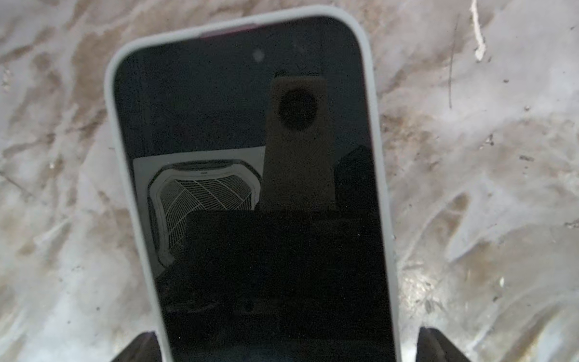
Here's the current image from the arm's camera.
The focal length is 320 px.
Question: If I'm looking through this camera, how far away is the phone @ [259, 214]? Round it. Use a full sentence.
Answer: Seen from the camera, the phone @ [259, 214] lies at a depth of 10 cm.

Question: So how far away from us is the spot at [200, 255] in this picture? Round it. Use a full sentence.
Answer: Seen from the camera, the spot at [200, 255] lies at a depth of 10 cm.

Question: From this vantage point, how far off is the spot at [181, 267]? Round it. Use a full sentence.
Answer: The distance between the camera and the spot at [181, 267] comes out to 10 cm.

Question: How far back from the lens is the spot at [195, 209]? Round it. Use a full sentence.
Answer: In camera coordinates, the spot at [195, 209] has a depth of 10 cm.

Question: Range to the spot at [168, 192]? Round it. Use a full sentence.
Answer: The spot at [168, 192] is at a depth of 10 cm.

